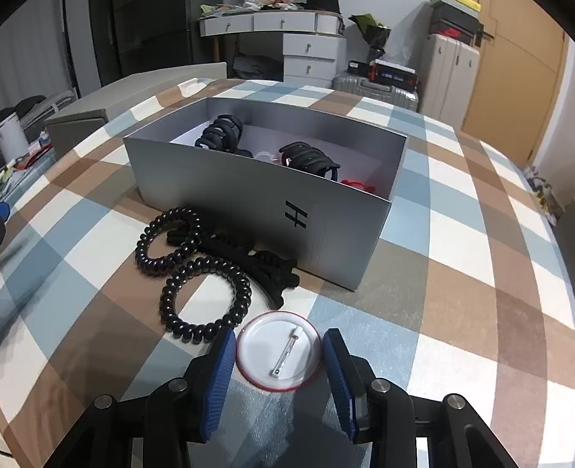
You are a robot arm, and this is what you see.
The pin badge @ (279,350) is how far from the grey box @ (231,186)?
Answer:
Around 88 mm
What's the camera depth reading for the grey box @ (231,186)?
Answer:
Around 137 mm
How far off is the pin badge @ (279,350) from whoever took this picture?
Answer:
Around 115 mm
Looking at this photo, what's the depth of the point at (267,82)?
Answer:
Around 522 mm
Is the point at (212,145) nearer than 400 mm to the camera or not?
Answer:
Yes
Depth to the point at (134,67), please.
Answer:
Around 1677 mm
